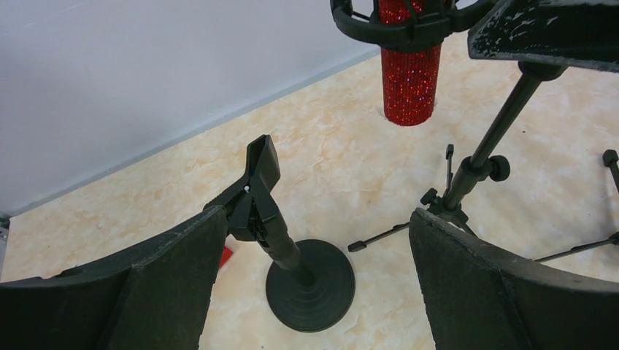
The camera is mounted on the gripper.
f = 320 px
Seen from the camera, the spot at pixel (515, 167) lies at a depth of 424 mm.
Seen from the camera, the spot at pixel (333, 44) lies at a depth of 589 mm.
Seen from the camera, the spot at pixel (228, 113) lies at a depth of 600 mm.
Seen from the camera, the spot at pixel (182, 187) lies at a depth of 510 mm.
